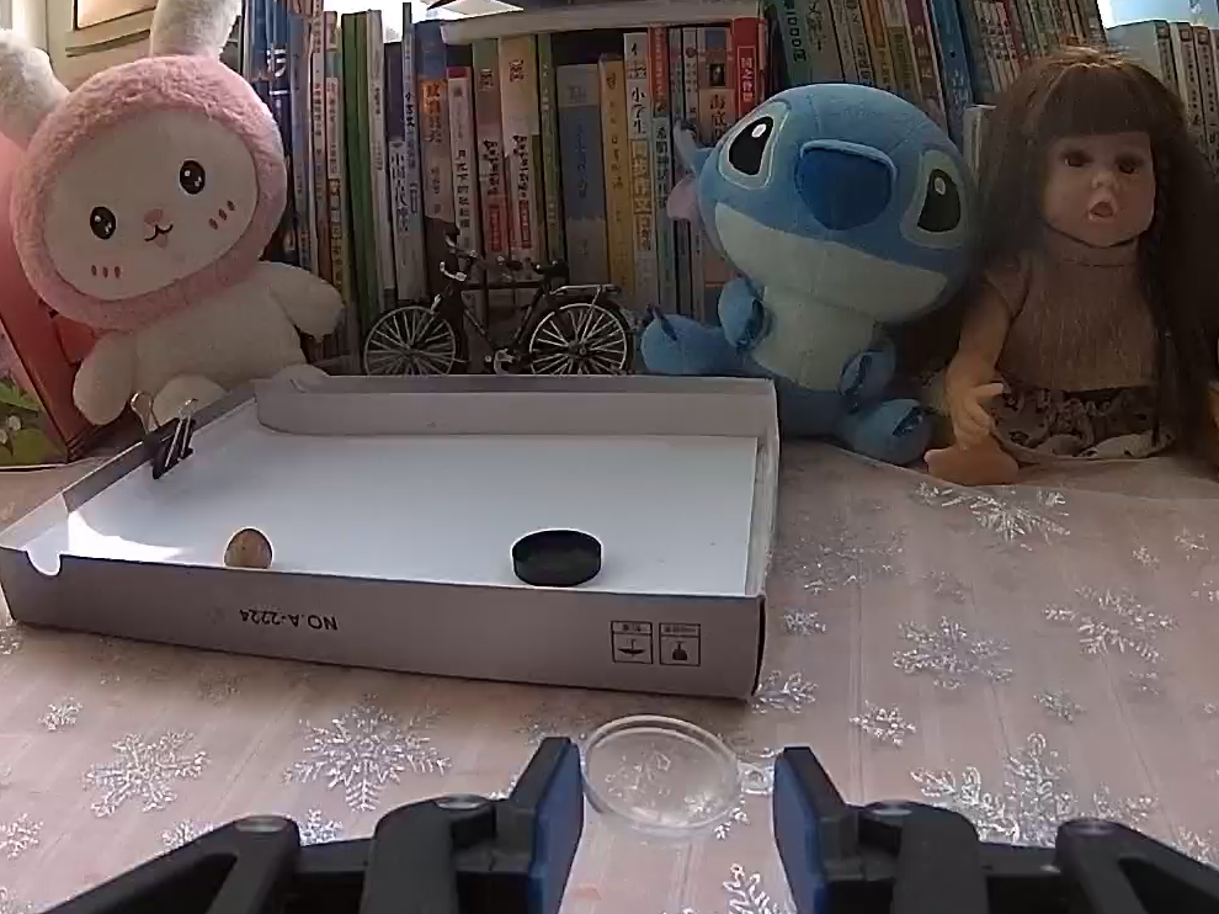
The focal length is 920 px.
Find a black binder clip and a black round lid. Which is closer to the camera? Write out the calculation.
Black binder clip: at (169, 444), depth ≈ 40.8 cm
Black round lid: at (546, 554), depth ≈ 34.2 cm
Comparison: 34.2 < 40.8
Closer to the camera: black round lid
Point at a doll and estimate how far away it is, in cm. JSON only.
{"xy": [1092, 322], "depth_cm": 43.6}
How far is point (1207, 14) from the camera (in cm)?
44.8
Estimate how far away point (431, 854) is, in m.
0.08
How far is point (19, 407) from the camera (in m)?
0.47
